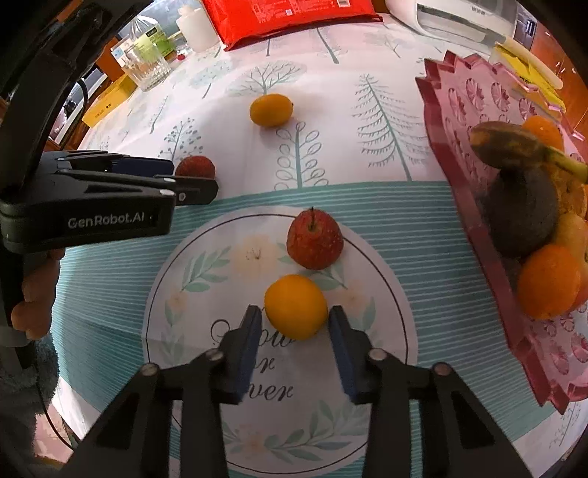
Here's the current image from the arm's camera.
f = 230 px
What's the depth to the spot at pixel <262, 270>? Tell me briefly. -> Roughly 143 mm from the viewpoint.
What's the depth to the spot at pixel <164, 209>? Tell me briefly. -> Roughly 83 mm from the viewpoint.
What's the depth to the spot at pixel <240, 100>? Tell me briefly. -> Roughly 198 mm from the viewpoint.
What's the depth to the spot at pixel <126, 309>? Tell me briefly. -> Roughly 159 mm from the viewpoint.
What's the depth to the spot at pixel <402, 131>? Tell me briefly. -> Roughly 151 mm from the viewpoint.
